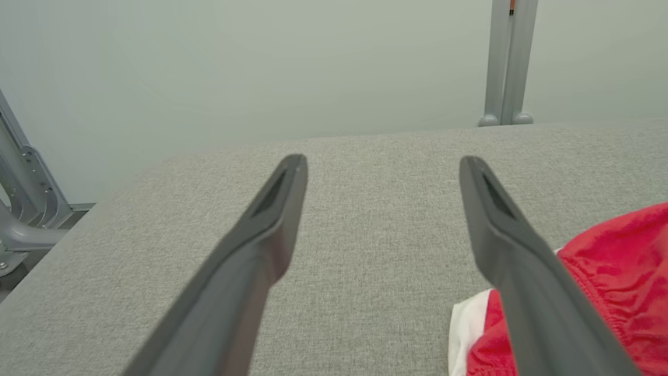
1. From this vantage point, how far off is point (542,191) (mm)? Tell me briefly.
308 mm or so.
2. depth of point (466,3)
(Unit: mm) Tell me briefly.
About 604 mm.
3. Judge whether point (493,110) lies more than 600 mm away from the camera.
Yes.
4. Camera distance of point (615,173) (mm)? Tell me briefly.
315 mm or so.
5. From this vantage point, how far off is point (342,77) (mm)? Tell me briefly.
It's roughly 704 mm from the lens.
